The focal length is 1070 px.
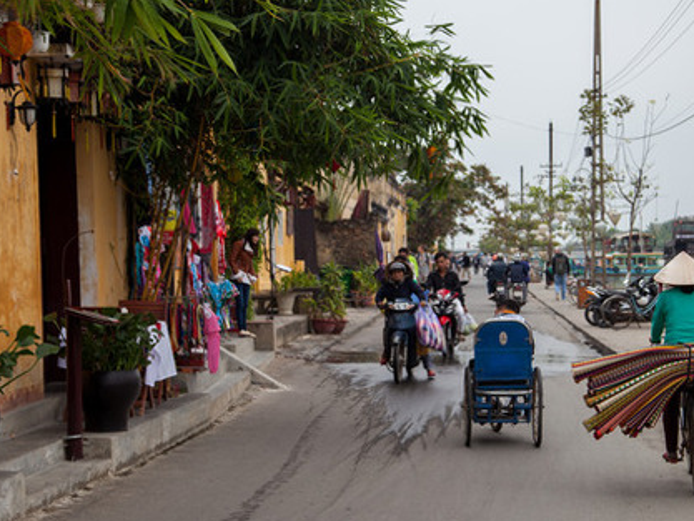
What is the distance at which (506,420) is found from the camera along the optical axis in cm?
1040

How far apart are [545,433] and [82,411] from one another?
484 centimetres

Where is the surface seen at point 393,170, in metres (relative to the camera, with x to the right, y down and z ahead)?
(0.53, -1.02, 12.20)

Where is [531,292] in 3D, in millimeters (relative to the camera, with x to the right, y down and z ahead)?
(9036, 1547, 52139)

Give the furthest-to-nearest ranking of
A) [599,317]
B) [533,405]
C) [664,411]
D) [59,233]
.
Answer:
[599,317] > [59,233] > [533,405] > [664,411]

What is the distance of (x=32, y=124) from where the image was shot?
33.6 ft

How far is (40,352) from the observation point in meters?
7.77

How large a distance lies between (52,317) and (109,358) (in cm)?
62

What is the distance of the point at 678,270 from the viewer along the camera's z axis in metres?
9.04

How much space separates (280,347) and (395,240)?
38986mm

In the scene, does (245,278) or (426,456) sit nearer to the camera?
(426,456)

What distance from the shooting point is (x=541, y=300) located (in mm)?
42515

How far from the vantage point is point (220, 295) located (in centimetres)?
1722

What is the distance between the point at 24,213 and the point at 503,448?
17.0 feet

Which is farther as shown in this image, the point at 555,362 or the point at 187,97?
the point at 555,362

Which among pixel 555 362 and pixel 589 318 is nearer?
pixel 555 362

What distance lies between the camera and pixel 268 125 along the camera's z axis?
10689 millimetres

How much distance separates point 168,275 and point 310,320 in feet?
39.7

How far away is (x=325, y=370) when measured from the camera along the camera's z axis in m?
17.8

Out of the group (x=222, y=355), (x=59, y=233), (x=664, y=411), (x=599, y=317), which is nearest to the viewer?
(x=664, y=411)

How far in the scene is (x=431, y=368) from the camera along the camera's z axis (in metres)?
17.7

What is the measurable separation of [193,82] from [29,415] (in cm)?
345

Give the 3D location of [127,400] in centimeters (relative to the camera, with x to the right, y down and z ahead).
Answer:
(-198, 126, 970)
